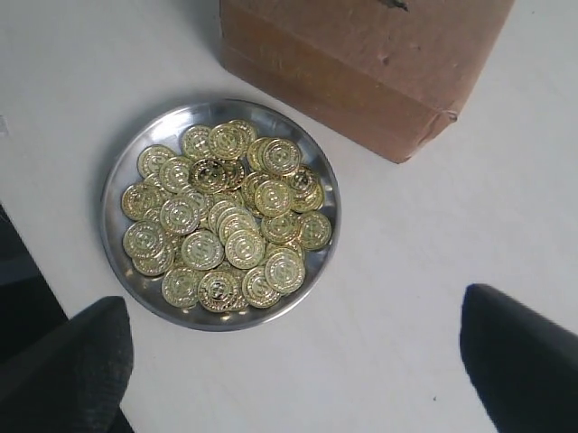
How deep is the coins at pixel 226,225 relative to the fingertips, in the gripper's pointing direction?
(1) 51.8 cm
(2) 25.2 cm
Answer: (2)
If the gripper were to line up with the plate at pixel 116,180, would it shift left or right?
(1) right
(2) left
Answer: (2)
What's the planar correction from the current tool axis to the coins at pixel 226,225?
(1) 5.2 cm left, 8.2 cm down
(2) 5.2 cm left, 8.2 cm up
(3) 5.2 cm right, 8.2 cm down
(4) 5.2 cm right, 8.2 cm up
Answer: (1)
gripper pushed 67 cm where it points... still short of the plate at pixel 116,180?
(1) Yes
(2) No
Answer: (2)
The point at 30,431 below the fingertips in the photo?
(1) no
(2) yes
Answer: (2)
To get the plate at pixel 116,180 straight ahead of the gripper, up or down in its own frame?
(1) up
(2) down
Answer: (2)
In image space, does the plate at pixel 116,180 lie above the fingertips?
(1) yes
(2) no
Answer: (1)
